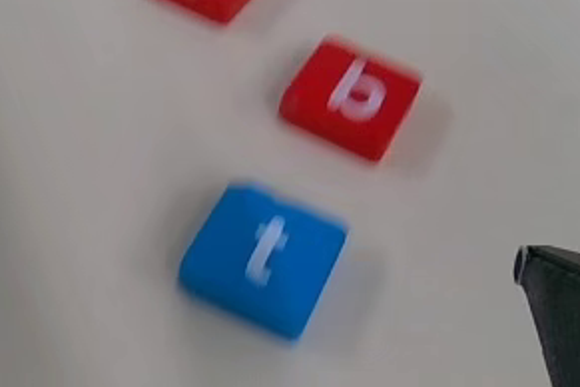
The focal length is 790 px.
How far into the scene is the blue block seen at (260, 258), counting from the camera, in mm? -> 188
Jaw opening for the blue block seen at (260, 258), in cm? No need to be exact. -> 3
